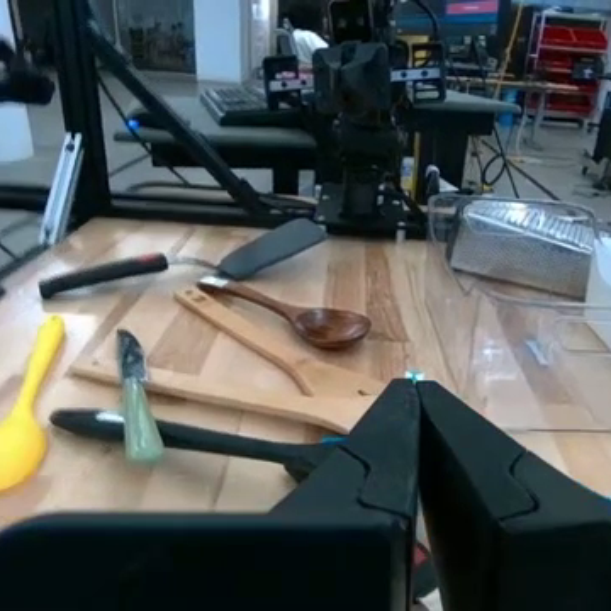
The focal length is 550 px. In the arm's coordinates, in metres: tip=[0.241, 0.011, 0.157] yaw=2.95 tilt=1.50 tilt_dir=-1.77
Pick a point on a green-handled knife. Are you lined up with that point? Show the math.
Green-handled knife: at (143, 433)
Going straight down, the gripper lands: below the picture
Gap right in the picture ≈ -0.126 m
Gap up in the picture ≈ 0.163 m
Picture right, in the arm's axes = (cos(yaw), sin(yaw)) = (cos(2.95), sin(2.95)) = (-0.982, 0.190)
Picture up, in the arm's axes = (-sin(yaw), cos(yaw)) = (-0.190, -0.982)
Move = gap right × picture right + gap up × picture up = -0.126 × (-0.982, 0.190) + 0.163 × (-0.190, -0.982) = (0.093, -0.184) m
New position = tip + move = (0.241, 0.011) + (0.093, -0.184) = (0.334, -0.173) m
Length of the move = √(0.093² + (-0.184)²) = 0.206 m
Lined up (within 0.02 m)? 0.206 ≥ 0.02, so no
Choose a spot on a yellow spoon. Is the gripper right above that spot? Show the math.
Yellow spoon: at (7, 452)
Going straight down, the gripper lands: below the picture
Gap right in the picture ≈ -0.212 m
Gap up in the picture ≈ 0.169 m
Picture right, in the arm's axes = (cos(yaw), sin(yaw)) = (cos(2.95), sin(2.95)) = (-0.982, 0.190)
Picture up, in the arm's axes = (-sin(yaw), cos(yaw)) = (-0.190, -0.982)
Move = gap right × picture right + gap up × picture up = -0.212 × (-0.982, 0.190) + 0.169 × (-0.190, -0.982) = (0.176, -0.206) m
New position = tip + move = (0.241, 0.011) + (0.176, -0.206) = (0.417, -0.195) m
Length of the move = √(0.176² + (-0.206)²) = 0.271 m
Lined up (within 0.02 m)? 0.271 ≥ 0.02, so no
